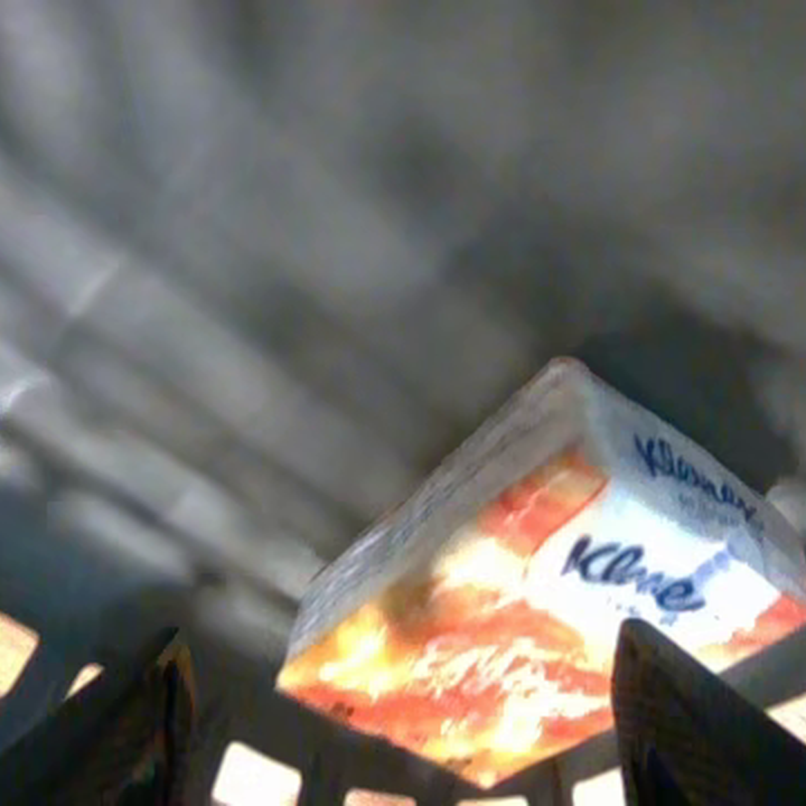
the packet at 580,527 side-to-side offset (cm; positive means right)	+2.4
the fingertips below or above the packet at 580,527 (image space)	below
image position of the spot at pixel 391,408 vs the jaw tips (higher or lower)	higher
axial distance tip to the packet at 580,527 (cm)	0.8
